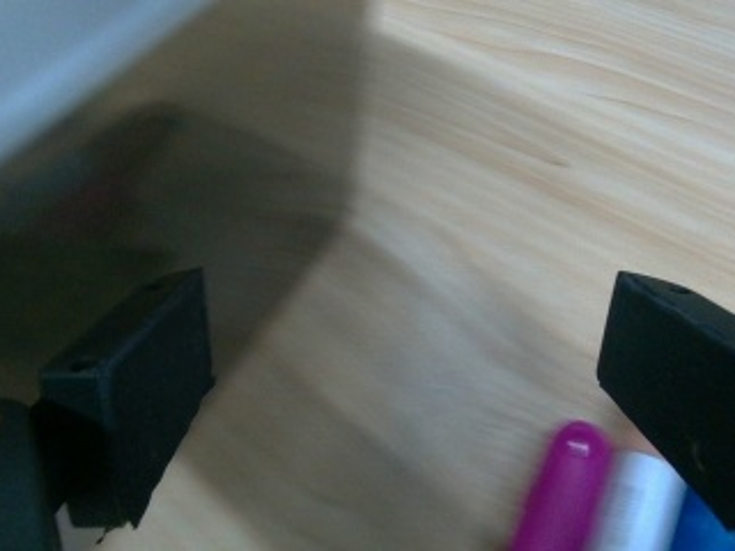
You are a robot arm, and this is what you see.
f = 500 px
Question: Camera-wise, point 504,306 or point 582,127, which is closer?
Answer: That's point 504,306.

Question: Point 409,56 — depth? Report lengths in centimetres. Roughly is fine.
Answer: Roughly 24 cm.

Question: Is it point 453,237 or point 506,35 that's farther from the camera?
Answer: Point 506,35 is deeper.

